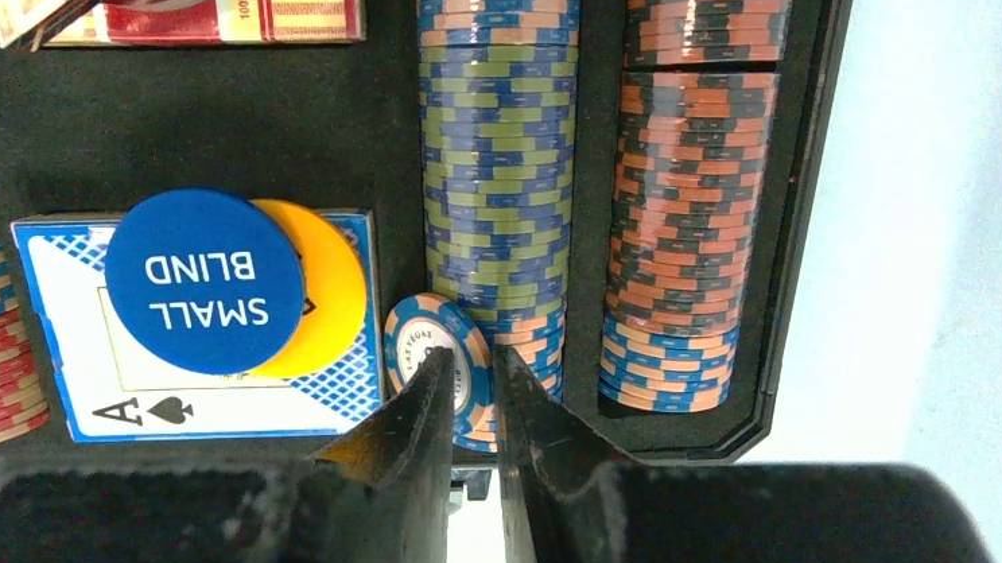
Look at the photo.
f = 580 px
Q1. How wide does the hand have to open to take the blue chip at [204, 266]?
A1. 0.048 meters

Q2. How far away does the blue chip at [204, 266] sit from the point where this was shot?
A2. 0.141 meters

